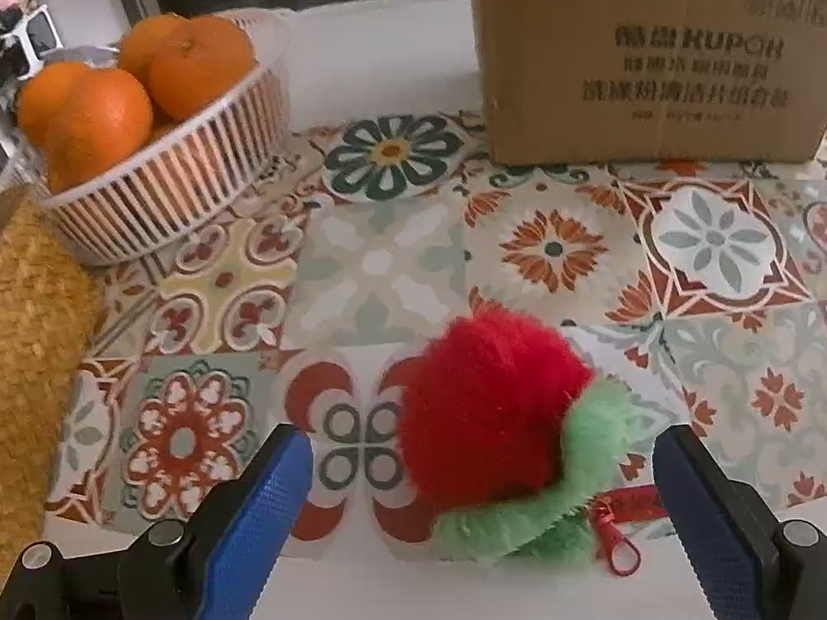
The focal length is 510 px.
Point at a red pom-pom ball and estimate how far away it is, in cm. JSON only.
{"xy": [490, 392], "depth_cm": 14.9}
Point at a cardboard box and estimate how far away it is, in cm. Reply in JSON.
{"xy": [641, 28], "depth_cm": 22.6}
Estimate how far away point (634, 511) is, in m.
0.18
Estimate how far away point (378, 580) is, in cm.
16.9
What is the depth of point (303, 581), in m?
0.17
